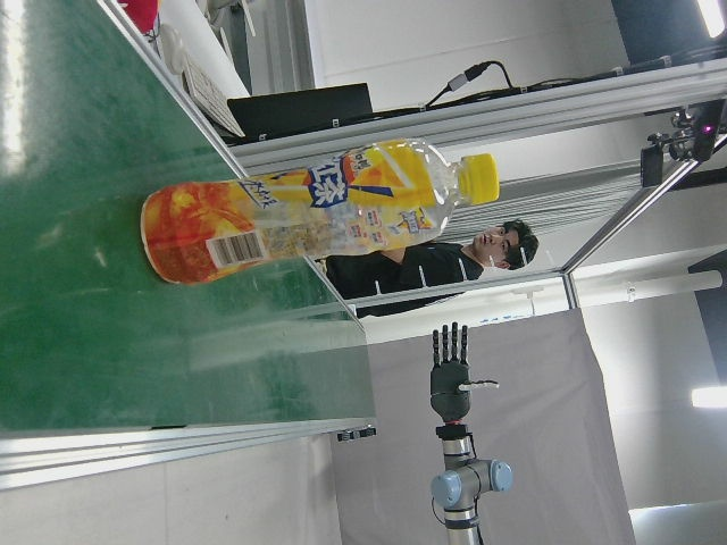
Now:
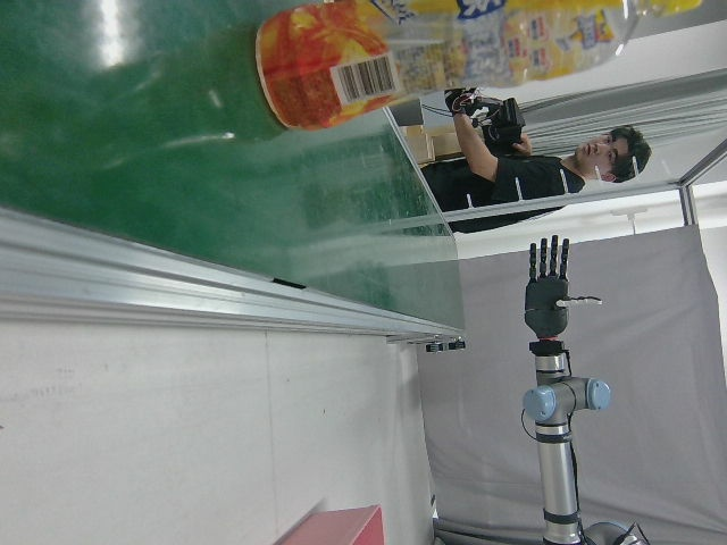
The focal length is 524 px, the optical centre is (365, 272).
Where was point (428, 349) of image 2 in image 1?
[340, 438]
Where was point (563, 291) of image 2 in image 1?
[465, 375]
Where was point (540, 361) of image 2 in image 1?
[446, 445]
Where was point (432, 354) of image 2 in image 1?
[343, 443]
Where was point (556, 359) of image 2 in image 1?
[461, 442]
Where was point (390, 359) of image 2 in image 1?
[300, 451]
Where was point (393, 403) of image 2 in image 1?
[304, 498]
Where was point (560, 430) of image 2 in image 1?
[467, 515]
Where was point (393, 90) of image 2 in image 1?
[261, 257]
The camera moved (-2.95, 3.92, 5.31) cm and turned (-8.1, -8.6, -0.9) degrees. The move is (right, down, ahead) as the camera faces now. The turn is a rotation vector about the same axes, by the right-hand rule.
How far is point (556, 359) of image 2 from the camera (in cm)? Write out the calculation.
Same point in image 1: (461, 442)
Lens distortion: small
Without the rotation = (461, 442) rotated by (8.1, 8.6, 0.9) degrees = (538, 370)
Disparity in x = 538 − 556 = -18 px
Pixels from centre = 538 − 365 = 173 px
Depth = (focal length × move right − pixels from centre × move ahead) / disparity = (524 × (-2.95) − 173 × 5.31) / (-18) = (-1545.8 − 918.63) / (-18) = -2464.43 / (-18) = 136.9 cm
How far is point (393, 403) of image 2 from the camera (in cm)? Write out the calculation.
Same point in image 1: (304, 498)
Lens distortion: small
Without the rotation = (304, 498) rotated by (8.1, 8.6, 0.9) degrees = (381, 413)
Disparity in x = 381 − 393 = -12 px
Pixels from centre = 381 − 365 = 16 px
Depth = (focal length × move right − pixels from centre × move ahead) / disparity = (524 × (-2.95) − 16 × 5.31) / (-12) = (-1545.8 − 84.96) / (-12) = -1630.76 / (-12) = 135.9 cm
